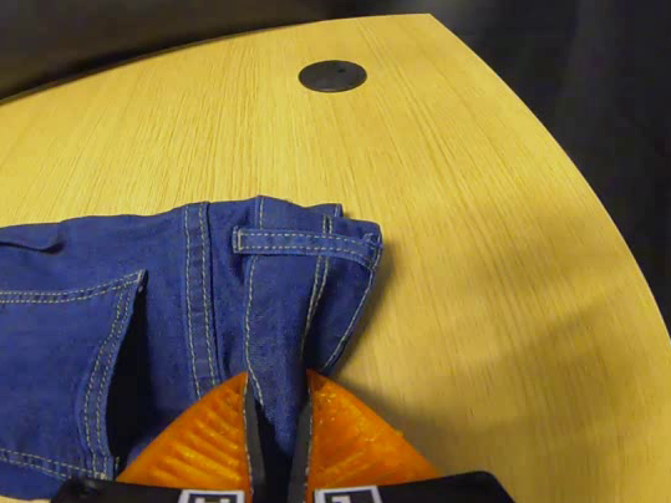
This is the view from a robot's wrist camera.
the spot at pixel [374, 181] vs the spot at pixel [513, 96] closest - the spot at pixel [374, 181]
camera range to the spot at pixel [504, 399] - 15.6 cm
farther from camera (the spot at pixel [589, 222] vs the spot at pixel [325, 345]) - the spot at pixel [589, 222]
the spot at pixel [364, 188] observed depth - 22.9 cm
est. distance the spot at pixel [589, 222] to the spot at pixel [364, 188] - 14.4 cm
